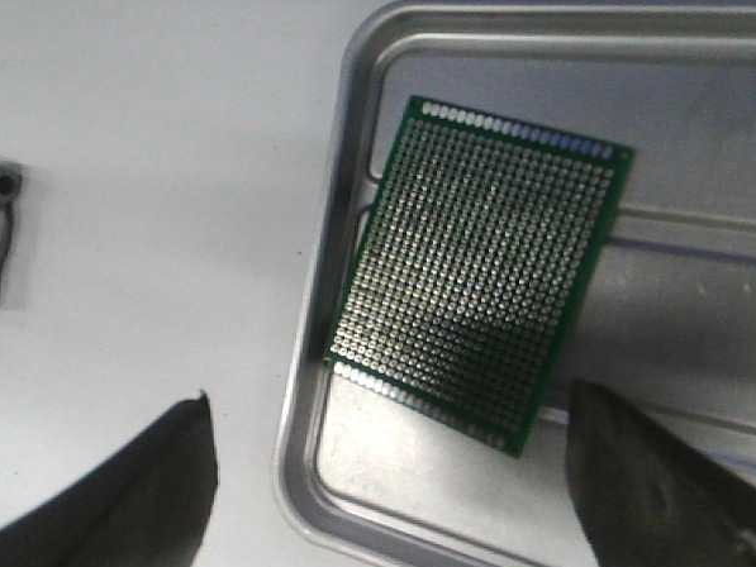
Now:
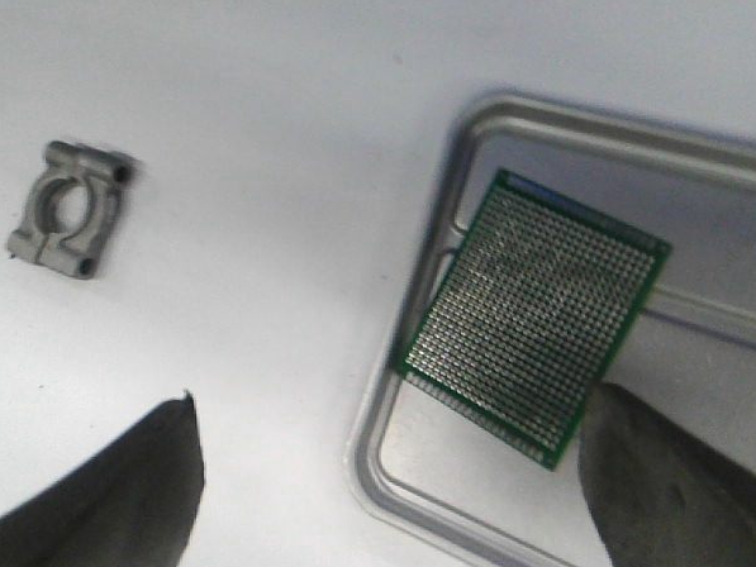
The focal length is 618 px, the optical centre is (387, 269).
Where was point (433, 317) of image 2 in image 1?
[355, 291]
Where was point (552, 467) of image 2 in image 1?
[518, 453]
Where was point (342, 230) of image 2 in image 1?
[245, 205]
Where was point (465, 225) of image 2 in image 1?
[380, 173]
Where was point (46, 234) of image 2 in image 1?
out of view
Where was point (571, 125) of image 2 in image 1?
[486, 24]
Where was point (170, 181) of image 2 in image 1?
[59, 182]
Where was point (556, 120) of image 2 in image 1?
[467, 22]
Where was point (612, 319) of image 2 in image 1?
[568, 257]
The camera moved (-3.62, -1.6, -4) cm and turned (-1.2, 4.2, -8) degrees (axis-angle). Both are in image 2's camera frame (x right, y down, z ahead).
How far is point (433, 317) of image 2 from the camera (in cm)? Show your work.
In image 1: (355, 291)
Lens distortion: small
Without the rotation = (355, 291) rotated by (1.2, -4.2, 8) degrees = (308, 270)
Shift in x = 308 - 433 = -125 px
Pixels from centre = 308 - 387 = -79 px
Depth = (focal length * move right - pixels from centre * move ahead) / shift = (618 * (-3.62) - (-79) * (-4)) / (-125) = (-2237.16 - 316) / (-125) = -2553.16 / (-125) = 20.4 cm
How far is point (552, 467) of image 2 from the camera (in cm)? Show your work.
In image 1: (518, 453)
Lens distortion: small
Without the rotation = (518, 453) rotated by (1.2, -4.2, 8) degrees = (445, 450)
Shift in x = 445 - 552 = -107 px
Pixels from centre = 445 - 387 = 58 px
Depth = (focal length * move right - pixels from centre * move ahead) / shift = (618 * (-3.62) - 58 * (-4)) / (-107) = (-2237.16 - (-232)) / (-107) = -2005.16 / (-107) = 18.7 cm
